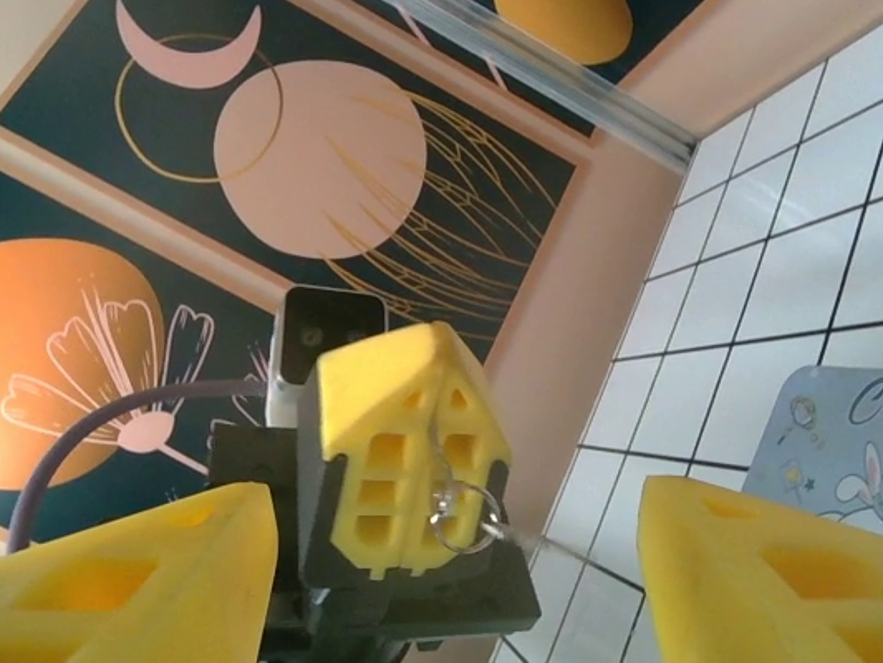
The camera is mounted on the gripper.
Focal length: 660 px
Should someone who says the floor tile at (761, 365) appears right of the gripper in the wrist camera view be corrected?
no
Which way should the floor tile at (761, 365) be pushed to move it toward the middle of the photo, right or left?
left
